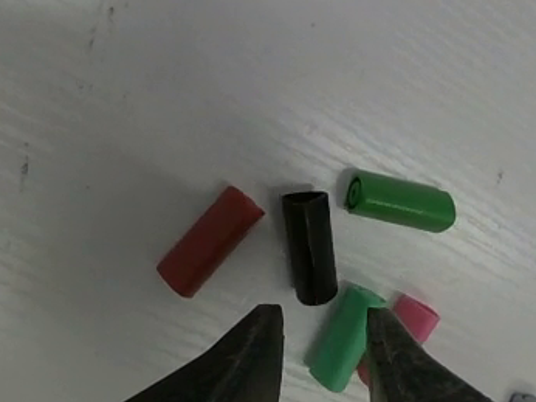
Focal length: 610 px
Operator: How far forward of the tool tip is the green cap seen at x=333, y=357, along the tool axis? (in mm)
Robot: 8 mm
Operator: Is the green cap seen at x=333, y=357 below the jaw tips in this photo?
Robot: yes
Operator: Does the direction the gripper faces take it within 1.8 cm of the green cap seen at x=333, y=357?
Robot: no
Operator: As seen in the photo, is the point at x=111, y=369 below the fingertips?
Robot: yes
